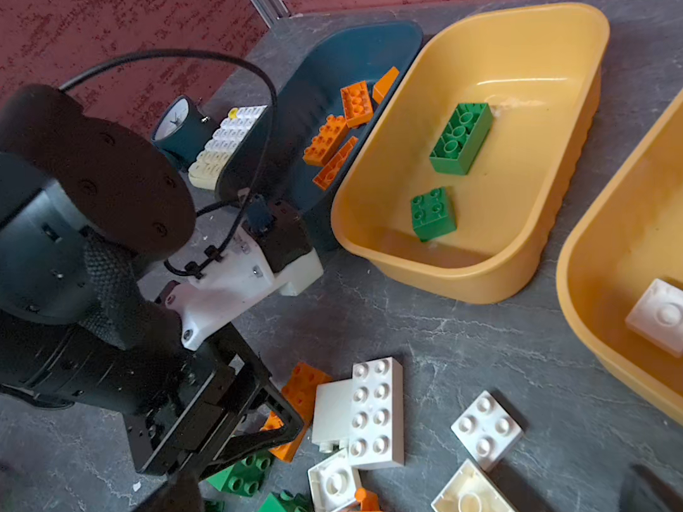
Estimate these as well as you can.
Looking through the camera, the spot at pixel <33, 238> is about 0.170 m away.
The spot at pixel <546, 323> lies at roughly 0.269 m from the camera.
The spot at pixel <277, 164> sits 0.499 m from the camera.
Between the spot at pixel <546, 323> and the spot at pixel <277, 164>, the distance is 0.339 m.
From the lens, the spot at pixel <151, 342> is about 0.241 m away.
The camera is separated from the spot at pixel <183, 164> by 0.641 m.
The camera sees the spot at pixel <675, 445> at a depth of 0.201 m.
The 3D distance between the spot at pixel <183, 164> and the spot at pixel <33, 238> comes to 0.497 m.
